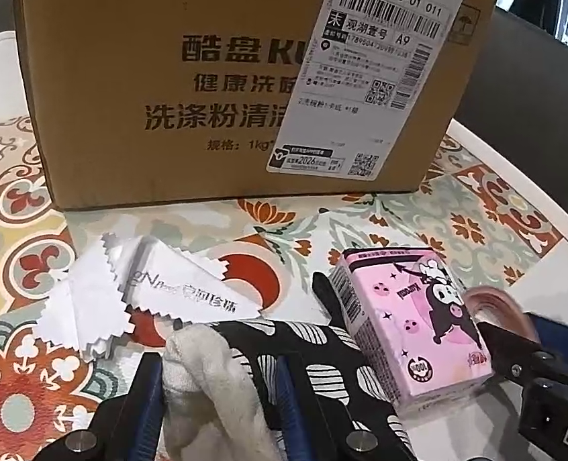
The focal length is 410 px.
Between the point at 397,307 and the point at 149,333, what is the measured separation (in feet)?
0.330

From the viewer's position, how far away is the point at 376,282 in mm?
168

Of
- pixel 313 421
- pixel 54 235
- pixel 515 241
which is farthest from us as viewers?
pixel 515 241

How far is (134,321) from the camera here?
15.9cm

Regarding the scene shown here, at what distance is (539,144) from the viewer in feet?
1.255

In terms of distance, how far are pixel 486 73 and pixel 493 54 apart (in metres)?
0.029

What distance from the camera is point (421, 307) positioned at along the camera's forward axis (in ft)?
0.529

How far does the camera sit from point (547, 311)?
21.9 centimetres

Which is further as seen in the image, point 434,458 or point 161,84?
point 161,84

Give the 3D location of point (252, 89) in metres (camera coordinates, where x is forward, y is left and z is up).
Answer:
(0.180, 0.013, 0.064)

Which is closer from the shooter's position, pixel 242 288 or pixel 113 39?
pixel 113 39

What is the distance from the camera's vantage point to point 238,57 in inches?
6.53

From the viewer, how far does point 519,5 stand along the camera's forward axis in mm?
3260

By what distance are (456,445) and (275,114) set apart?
171mm

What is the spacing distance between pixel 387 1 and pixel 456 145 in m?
0.217

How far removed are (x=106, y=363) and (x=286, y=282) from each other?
0.089m

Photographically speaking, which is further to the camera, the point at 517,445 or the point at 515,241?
the point at 515,241

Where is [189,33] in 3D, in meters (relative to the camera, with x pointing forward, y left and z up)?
(0.151, 0.035, 0.080)

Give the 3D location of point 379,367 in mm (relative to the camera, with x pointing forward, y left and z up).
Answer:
(149, -37, -51)

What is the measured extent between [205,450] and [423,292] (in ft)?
0.358

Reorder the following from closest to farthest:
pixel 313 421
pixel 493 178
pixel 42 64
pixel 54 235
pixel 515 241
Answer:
pixel 313 421, pixel 42 64, pixel 54 235, pixel 515 241, pixel 493 178

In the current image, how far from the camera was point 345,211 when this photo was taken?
0.242m

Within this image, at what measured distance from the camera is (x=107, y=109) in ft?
0.531
